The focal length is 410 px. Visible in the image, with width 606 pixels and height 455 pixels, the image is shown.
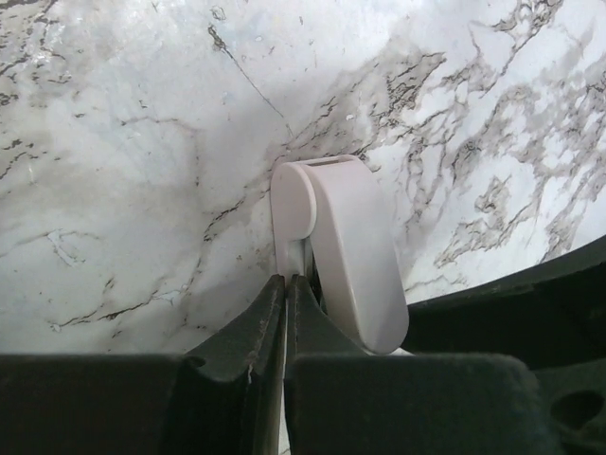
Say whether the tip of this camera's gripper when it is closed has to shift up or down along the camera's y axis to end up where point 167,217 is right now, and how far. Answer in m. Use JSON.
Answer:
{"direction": "up", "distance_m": 0.024}

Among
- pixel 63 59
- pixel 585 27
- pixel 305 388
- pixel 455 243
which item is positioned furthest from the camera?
pixel 585 27

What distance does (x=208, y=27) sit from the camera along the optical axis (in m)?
0.125

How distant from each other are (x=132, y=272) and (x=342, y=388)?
0.108 m

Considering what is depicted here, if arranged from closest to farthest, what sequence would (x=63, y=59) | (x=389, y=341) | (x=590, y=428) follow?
(x=590, y=428) → (x=63, y=59) → (x=389, y=341)

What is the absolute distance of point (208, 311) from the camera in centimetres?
14.3

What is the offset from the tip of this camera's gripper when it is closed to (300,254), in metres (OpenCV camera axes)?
(0.005, -0.011, -0.004)

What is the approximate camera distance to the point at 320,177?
12.5cm

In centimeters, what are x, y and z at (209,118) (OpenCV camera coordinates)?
(-3.0, -3.5, 13.0)

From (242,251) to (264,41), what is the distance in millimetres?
71

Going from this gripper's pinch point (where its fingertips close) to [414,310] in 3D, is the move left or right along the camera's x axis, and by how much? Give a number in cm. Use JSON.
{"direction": "right", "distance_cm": 4.6}

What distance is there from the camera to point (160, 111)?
0.122 m

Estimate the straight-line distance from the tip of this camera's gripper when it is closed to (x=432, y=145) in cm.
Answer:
9.9

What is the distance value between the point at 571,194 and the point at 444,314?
21.2cm

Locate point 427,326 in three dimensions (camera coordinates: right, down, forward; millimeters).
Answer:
(45, 35, 145)

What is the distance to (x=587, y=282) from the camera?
0.355 ft

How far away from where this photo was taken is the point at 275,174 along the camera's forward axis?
14.0 cm

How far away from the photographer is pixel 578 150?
280mm

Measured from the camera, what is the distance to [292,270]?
14.6 centimetres

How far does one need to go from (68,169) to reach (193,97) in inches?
1.63

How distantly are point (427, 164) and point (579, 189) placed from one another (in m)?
0.171

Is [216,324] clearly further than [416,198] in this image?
No

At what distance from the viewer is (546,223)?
27.3 centimetres

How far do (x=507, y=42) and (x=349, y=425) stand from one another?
0.776 feet

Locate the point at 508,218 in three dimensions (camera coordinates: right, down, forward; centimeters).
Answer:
(12.4, -0.5, 24.4)

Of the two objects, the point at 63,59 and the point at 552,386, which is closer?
the point at 552,386

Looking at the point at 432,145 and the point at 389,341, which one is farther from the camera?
the point at 432,145
